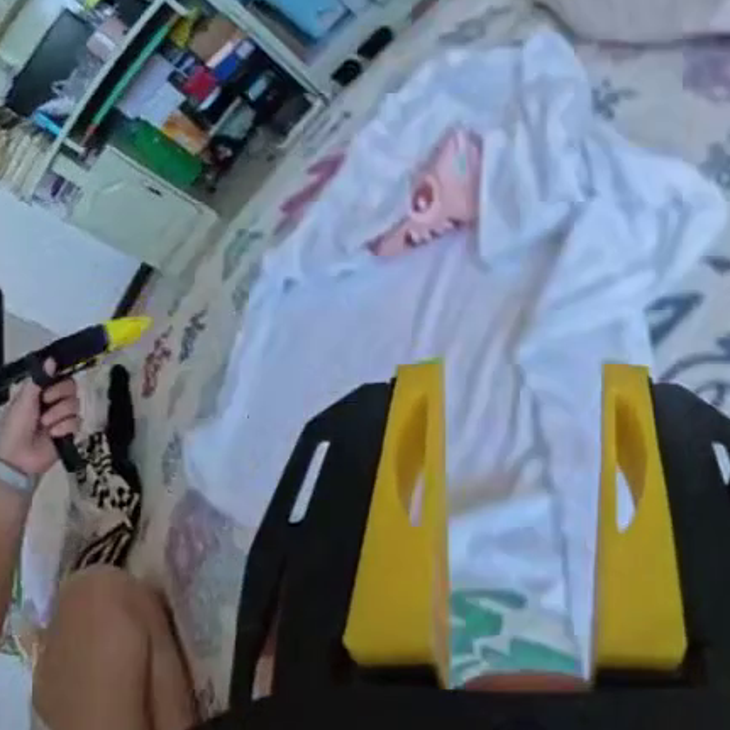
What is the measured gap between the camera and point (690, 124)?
26.0cm

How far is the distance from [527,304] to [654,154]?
0.14 m

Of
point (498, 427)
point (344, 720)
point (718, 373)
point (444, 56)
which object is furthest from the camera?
point (444, 56)

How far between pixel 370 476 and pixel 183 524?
20.18 inches

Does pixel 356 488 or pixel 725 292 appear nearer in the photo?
pixel 356 488

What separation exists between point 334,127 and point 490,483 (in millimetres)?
585

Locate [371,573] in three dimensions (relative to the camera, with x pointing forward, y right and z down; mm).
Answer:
(71, 0, 32)

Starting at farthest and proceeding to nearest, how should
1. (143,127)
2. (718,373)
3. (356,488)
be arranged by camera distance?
1. (143,127)
2. (718,373)
3. (356,488)

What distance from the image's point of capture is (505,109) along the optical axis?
40.1cm

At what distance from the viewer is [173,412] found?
2.109 ft

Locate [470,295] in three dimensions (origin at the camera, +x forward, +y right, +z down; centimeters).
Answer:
(33.4, 7.4, -5.0)

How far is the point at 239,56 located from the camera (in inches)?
67.70

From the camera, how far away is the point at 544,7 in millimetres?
443

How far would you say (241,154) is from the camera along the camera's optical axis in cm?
241.3

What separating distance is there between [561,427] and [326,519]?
20.2 centimetres

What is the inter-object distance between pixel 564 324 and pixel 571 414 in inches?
2.31

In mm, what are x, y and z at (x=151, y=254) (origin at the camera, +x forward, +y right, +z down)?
(2176, -1022, -498)

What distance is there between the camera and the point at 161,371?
740 mm

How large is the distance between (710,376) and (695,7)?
1.001 feet

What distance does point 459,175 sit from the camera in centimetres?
39.5

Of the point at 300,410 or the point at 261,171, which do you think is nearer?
the point at 300,410

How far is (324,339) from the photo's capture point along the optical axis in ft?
1.45

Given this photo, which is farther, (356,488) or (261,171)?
(261,171)
